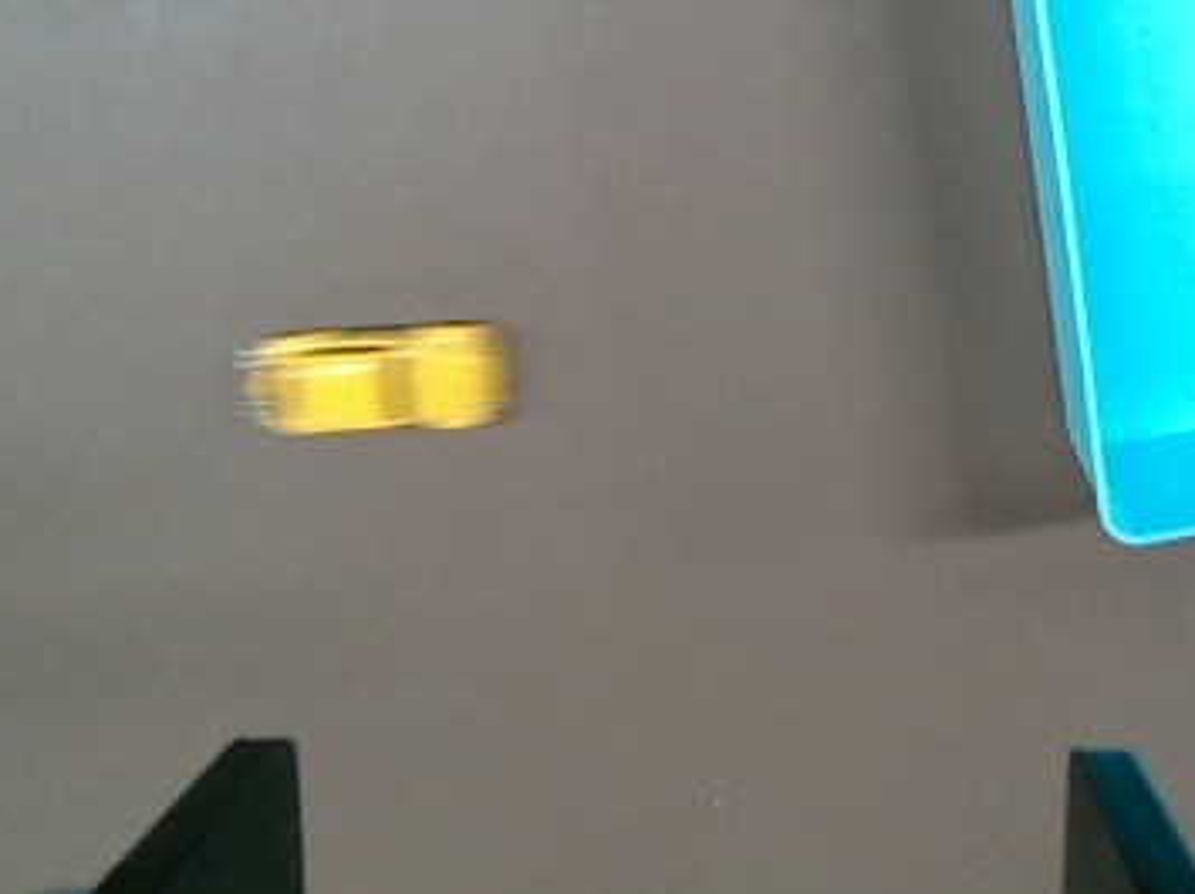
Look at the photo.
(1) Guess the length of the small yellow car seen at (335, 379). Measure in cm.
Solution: 12.4cm.
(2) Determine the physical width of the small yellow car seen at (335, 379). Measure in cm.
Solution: 4.7cm.
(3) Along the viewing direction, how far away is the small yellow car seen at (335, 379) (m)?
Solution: 0.593m.
